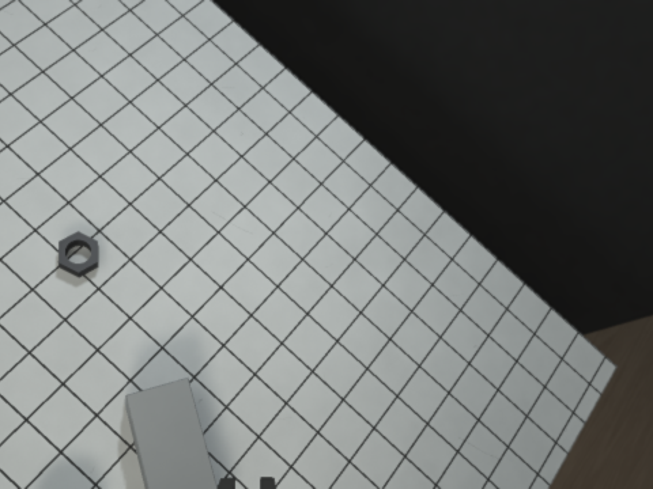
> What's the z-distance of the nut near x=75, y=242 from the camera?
about 43.3 cm
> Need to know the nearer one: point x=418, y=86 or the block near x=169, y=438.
the block near x=169, y=438
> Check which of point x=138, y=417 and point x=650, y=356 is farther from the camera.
point x=650, y=356
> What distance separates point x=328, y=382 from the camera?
about 46.5 cm
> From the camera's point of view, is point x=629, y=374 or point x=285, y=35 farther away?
point x=629, y=374
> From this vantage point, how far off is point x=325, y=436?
about 45.2 cm
